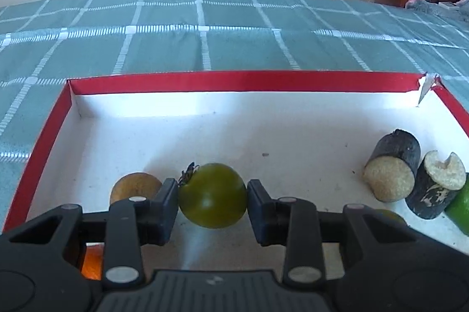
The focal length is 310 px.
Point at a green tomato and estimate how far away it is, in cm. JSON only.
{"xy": [212, 195], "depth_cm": 13.3}
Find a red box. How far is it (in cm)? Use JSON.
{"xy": [465, 122], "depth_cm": 19.8}
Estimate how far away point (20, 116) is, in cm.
23.0
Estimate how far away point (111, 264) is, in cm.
6.4
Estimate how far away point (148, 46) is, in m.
0.334
